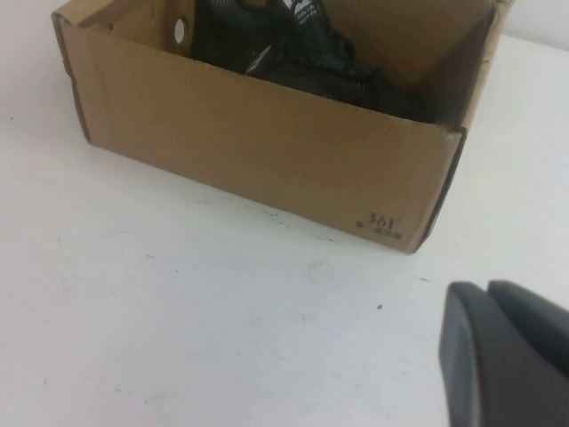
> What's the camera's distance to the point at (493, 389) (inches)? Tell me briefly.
The distance between the lens and the point at (493, 389) is 1.9in.
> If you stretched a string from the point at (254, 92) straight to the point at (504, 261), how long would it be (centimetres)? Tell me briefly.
The distance separating the point at (254, 92) and the point at (504, 261) is roughly 23.7cm.
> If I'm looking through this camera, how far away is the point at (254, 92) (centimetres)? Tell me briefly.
From the lens, the point at (254, 92) is about 38.2cm away.
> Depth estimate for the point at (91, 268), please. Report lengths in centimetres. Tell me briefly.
The point at (91, 268) sits 40.3cm from the camera.
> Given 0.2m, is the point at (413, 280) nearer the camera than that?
No.
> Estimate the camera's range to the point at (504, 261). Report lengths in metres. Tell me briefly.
From where the picture was taken, the point at (504, 261) is about 0.428m away.
